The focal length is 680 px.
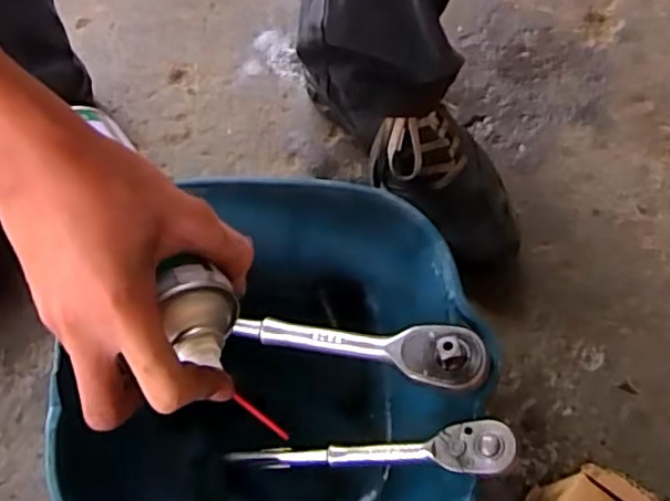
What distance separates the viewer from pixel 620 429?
0.502 metres

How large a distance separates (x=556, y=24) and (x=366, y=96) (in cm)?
27.9

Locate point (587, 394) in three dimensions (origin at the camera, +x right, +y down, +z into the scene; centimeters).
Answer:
(18.5, 10.6, 51.1)

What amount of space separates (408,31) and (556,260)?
0.236 m

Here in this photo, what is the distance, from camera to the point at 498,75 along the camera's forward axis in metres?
0.645

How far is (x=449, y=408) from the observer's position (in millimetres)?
440

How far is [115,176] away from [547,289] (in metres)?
0.378

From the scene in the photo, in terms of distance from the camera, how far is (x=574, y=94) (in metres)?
0.638

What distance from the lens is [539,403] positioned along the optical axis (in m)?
0.506

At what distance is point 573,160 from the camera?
604 millimetres

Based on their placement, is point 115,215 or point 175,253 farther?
point 175,253

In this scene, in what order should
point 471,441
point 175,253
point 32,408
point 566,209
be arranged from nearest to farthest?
1. point 175,253
2. point 471,441
3. point 32,408
4. point 566,209

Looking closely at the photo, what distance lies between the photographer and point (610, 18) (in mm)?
686

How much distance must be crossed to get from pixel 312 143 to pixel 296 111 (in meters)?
0.041

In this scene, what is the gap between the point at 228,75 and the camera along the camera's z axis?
64.3cm

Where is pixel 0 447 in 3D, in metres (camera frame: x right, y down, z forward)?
(-0.243, 0.143, 0.484)

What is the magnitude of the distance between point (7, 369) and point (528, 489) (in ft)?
1.290

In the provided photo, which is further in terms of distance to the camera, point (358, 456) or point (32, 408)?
point (32, 408)

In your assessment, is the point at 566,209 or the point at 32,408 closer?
the point at 32,408

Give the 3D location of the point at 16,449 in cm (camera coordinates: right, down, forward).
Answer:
(-23.2, 14.5, 48.5)

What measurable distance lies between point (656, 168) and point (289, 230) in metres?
0.337

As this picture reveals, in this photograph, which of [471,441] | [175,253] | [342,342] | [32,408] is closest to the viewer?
[175,253]

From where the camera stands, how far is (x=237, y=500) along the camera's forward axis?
0.462m
